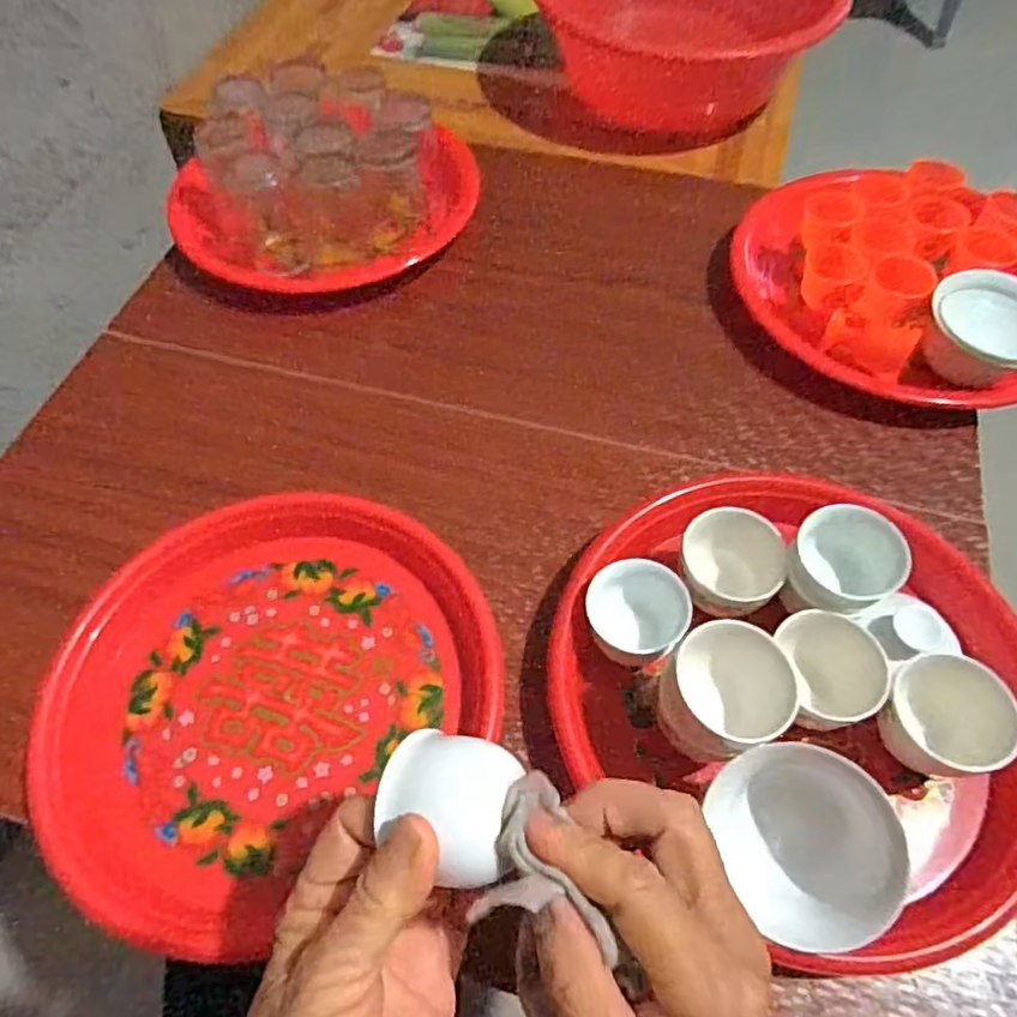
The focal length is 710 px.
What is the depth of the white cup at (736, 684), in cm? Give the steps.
Endpoints: (721, 619), (721, 763)
Actual size ≈ 7.2 cm
Apparent size = 763 − 619 = 144 px
Distance = focal length × actual size ÷ apparent size = 710 × 7.2 ÷ 144 = 35.5 cm
